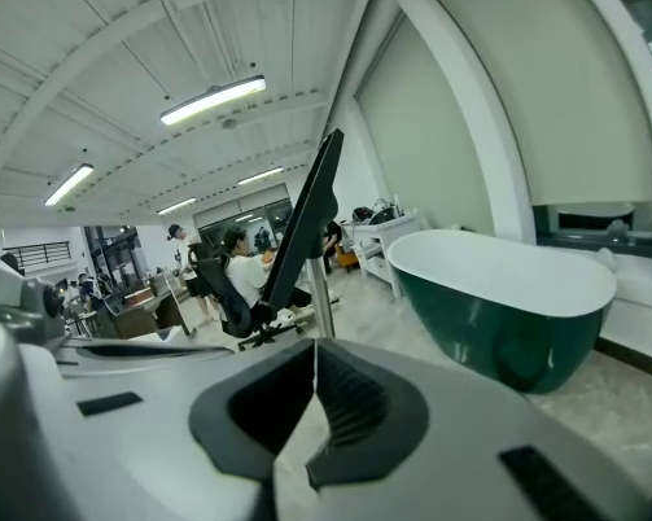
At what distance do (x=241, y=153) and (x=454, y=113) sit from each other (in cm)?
377.9

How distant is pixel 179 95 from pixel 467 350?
10.800ft

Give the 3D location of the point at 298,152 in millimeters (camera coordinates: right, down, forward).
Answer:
(-601, -2411, 3934)

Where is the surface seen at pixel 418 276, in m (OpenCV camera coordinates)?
(0.478, 0.090, 0.973)

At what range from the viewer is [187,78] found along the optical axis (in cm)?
121.1

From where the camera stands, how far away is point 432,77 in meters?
1.07

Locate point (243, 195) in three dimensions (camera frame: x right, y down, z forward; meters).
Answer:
(-1.869, -1.452, 4.013)

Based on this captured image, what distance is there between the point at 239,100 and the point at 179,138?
3.547 ft

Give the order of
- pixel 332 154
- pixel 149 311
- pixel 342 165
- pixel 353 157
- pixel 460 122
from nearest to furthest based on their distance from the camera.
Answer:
pixel 332 154 → pixel 460 122 → pixel 149 311 → pixel 353 157 → pixel 342 165

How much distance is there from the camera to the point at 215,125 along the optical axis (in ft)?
7.07

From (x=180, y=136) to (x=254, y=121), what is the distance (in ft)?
3.78

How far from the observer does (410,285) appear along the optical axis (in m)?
1.06

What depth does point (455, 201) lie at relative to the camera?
1.50 meters

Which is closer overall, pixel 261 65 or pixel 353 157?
pixel 261 65

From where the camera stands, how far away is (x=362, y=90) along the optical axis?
2.00 metres

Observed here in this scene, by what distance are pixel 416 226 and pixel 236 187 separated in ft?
12.62

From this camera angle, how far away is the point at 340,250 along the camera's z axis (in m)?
3.10

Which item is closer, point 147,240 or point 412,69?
point 412,69

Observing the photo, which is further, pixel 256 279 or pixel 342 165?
pixel 342 165

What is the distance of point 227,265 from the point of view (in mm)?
1345

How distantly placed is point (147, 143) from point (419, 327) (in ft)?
12.84

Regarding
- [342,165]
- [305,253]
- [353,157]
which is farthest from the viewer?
[342,165]

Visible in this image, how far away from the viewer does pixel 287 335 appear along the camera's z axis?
6.187ft
